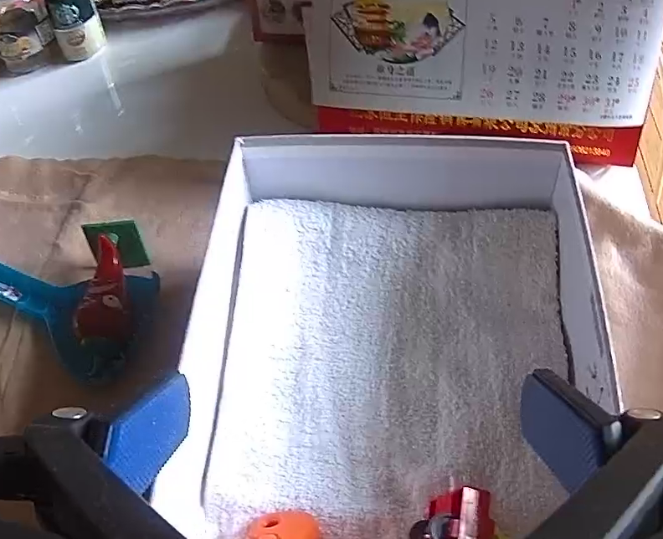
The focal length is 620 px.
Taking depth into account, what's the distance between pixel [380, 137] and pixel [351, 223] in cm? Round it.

6 cm

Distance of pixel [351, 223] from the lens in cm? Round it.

38 cm

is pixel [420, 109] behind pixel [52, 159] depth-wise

Nope

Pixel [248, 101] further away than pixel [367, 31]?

Yep

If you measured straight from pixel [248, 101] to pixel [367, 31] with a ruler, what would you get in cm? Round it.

20 cm

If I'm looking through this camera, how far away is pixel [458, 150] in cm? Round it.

35 cm

